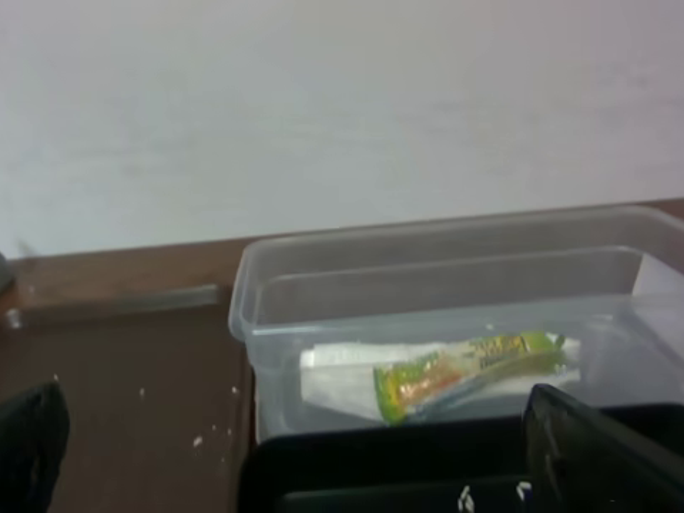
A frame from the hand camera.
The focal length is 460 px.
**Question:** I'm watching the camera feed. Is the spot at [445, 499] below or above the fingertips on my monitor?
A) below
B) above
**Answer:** A

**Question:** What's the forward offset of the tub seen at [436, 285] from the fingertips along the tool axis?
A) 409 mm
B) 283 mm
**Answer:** B

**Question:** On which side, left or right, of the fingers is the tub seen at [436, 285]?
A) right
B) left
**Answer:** A

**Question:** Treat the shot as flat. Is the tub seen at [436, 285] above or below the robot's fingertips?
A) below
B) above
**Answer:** B

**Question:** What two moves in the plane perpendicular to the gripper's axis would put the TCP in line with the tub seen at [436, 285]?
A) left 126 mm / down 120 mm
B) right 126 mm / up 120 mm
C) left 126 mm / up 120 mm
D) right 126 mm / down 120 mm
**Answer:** D

